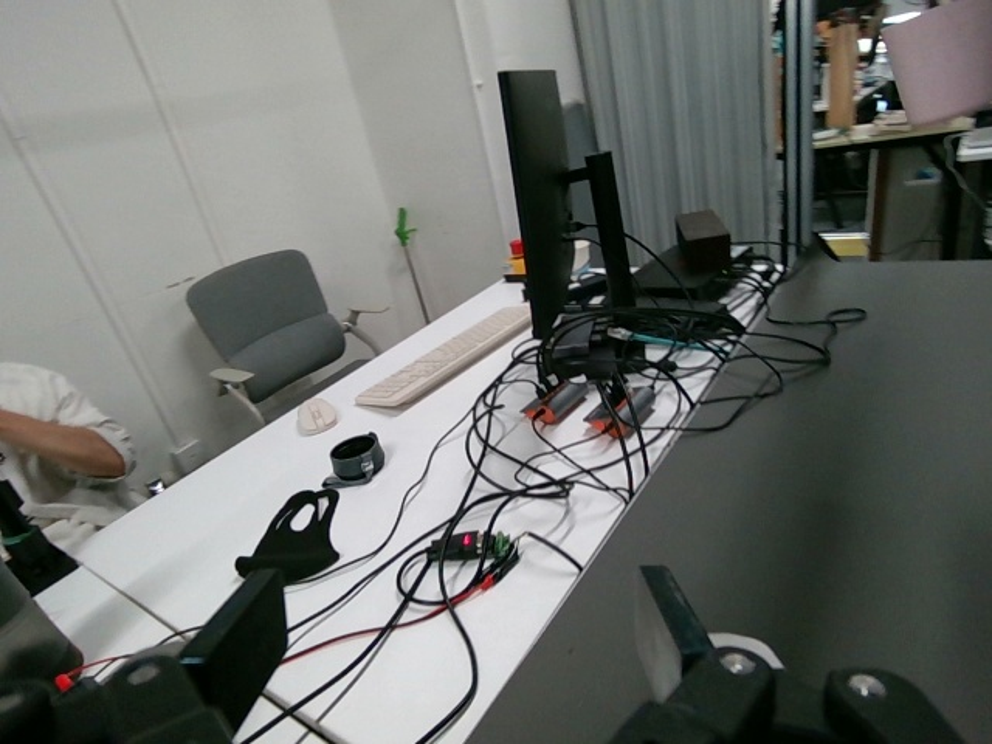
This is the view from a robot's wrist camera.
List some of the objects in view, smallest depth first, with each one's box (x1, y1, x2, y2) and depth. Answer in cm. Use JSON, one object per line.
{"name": "black face mask", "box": [236, 488, 339, 584], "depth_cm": 72.0}
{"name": "black monitor", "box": [499, 70, 634, 339], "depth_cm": 76.6}
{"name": "white computer mouse", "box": [298, 397, 338, 436], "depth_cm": 105.0}
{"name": "white keyboard", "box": [355, 304, 530, 408], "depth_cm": 110.7}
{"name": "black box", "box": [676, 209, 732, 273], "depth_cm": 114.2}
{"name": "gray office chair", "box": [186, 250, 386, 425], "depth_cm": 200.8}
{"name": "gray curtain", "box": [572, 0, 778, 251], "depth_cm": 223.6}

